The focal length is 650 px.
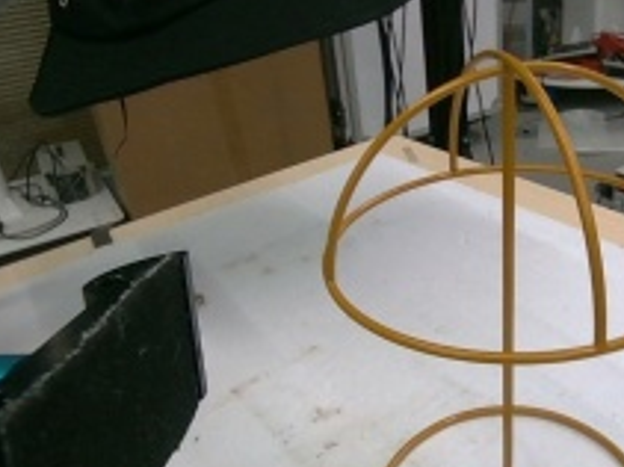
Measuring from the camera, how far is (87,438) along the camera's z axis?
0.071 m

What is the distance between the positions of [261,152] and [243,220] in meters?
1.637

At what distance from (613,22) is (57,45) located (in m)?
3.135

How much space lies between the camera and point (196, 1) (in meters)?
0.442

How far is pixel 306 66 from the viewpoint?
2314 mm

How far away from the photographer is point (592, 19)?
2.939 m

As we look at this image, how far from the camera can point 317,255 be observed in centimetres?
65.4

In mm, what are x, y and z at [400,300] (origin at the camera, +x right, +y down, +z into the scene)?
(79, 59, 559)

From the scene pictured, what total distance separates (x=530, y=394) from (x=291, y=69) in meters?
2.000

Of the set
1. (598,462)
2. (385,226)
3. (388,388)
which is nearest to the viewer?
(598,462)

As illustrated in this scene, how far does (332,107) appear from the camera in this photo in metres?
2.496

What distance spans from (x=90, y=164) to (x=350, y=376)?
2490 mm

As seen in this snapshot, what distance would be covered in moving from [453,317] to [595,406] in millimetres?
146

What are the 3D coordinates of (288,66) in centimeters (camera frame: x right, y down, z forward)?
(-7.0, -57.7, 228.7)

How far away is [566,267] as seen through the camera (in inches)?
21.94

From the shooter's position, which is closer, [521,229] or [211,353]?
[211,353]

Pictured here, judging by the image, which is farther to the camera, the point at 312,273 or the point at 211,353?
the point at 312,273

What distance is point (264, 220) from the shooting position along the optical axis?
0.751m

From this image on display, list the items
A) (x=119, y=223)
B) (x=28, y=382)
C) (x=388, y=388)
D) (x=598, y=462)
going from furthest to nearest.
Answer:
1. (x=119, y=223)
2. (x=388, y=388)
3. (x=598, y=462)
4. (x=28, y=382)

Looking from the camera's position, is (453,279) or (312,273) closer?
(453,279)

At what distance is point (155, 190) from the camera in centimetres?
228.0

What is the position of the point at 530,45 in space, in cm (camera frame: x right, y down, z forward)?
(112.7, -96.9, 319.3)

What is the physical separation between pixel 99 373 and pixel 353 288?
0.521 m
